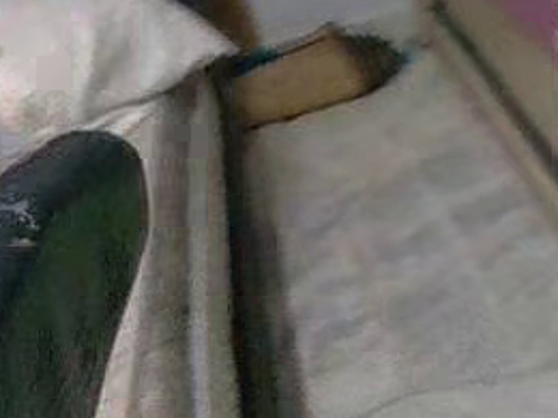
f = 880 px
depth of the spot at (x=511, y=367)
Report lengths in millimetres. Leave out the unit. 1059
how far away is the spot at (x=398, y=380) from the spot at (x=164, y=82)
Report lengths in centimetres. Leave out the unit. 46
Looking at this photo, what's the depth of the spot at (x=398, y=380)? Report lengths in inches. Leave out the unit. 43
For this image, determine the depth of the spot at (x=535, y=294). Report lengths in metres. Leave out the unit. 1.14
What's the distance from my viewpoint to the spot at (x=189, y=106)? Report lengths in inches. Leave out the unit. 44
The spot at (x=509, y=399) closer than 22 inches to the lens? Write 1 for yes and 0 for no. 0
